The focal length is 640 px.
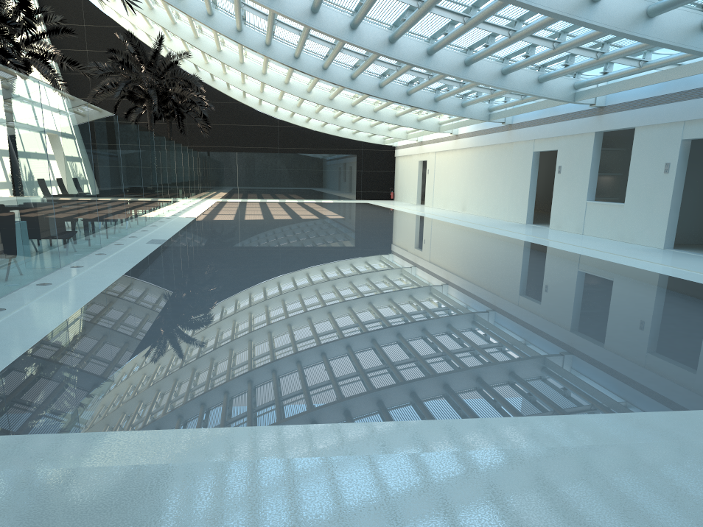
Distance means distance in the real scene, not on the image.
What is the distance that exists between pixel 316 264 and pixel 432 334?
5.25 metres

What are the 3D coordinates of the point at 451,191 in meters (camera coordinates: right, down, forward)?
(4.51, -3.19, 30.14)

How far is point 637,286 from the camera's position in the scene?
373 inches

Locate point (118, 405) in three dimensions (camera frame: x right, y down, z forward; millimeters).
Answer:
(-1539, 929, 4125)

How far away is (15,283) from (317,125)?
3338 cm

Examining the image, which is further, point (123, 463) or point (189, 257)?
point (189, 257)

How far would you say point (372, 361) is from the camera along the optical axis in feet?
17.4

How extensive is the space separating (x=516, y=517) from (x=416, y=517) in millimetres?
443

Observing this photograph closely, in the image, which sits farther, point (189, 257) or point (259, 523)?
point (189, 257)

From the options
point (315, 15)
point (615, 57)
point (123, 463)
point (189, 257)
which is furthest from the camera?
point (315, 15)

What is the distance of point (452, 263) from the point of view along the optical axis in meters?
11.8

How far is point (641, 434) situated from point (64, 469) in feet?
10.7

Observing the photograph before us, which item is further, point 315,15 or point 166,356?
point 315,15

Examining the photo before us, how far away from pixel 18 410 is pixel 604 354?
4689mm

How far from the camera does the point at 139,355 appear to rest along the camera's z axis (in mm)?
5360

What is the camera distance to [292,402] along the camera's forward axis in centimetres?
426

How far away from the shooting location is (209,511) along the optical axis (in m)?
2.68

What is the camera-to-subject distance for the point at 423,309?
753 cm

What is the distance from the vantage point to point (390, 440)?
3591 mm

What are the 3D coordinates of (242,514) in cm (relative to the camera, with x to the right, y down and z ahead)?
(-48, 109, 267)

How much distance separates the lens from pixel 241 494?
9.36 feet

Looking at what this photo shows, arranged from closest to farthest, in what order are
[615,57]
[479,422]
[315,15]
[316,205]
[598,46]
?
1. [479,422]
2. [615,57]
3. [598,46]
4. [315,15]
5. [316,205]

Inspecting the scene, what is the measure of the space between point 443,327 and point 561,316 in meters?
1.58
